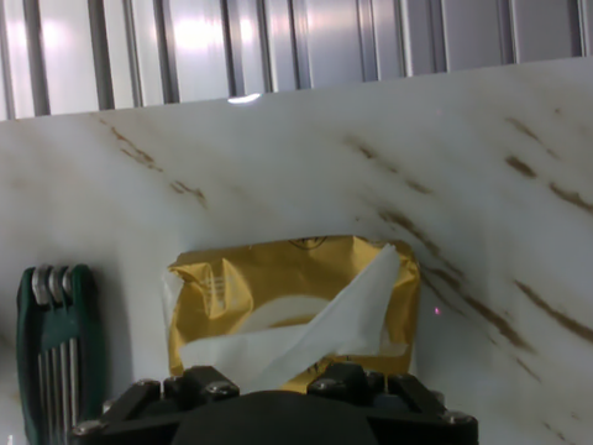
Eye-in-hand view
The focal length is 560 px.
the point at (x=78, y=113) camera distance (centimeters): 33
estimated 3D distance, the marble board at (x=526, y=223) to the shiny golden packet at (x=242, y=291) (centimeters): 17
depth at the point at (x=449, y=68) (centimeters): 33
